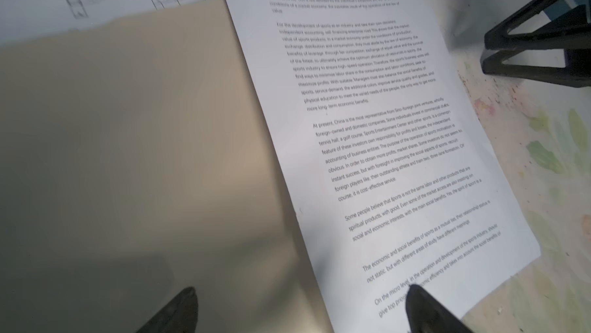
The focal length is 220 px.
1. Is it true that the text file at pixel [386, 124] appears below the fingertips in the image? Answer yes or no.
No.
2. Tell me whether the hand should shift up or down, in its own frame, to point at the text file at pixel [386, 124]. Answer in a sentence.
Move up.
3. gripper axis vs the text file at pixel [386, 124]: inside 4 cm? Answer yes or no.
No
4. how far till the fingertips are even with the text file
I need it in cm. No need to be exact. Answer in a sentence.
The text file is 12 cm ahead.
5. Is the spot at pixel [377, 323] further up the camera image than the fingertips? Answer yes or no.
No.
